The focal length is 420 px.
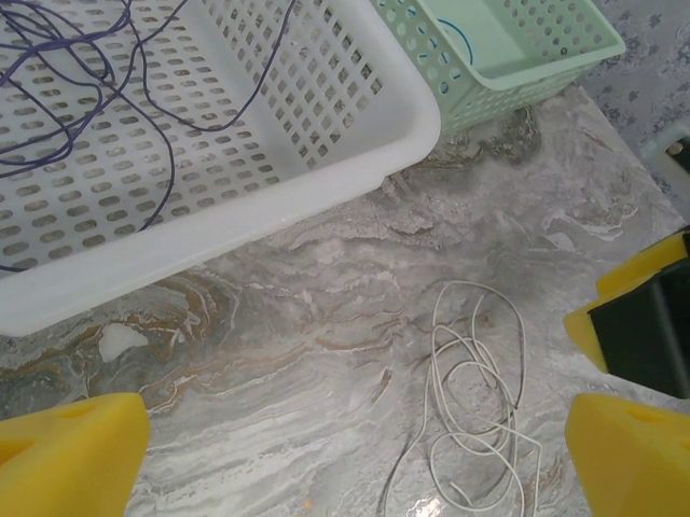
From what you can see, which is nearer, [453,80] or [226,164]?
[226,164]

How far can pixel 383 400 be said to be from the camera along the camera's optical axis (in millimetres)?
257

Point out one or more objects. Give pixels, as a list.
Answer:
- whitish cable (474, 399)

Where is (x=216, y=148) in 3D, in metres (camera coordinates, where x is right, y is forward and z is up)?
(-0.086, 0.271, 0.071)

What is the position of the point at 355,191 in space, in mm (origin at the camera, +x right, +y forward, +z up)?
(2, 177, 28)

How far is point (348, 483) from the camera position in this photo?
22.9cm

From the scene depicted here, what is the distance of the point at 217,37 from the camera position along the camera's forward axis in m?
0.299

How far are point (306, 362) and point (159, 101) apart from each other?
0.188m

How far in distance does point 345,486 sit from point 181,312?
13.0cm

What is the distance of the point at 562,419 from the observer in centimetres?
30.7

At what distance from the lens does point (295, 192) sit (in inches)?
6.40

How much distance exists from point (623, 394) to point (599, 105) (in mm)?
427

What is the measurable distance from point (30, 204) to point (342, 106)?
0.174m

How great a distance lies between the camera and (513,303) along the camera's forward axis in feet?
1.093

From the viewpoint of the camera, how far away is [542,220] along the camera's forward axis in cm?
38.9

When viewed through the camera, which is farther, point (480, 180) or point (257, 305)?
point (480, 180)

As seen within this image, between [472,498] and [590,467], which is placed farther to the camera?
[472,498]

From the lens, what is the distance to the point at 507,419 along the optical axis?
28.7 cm
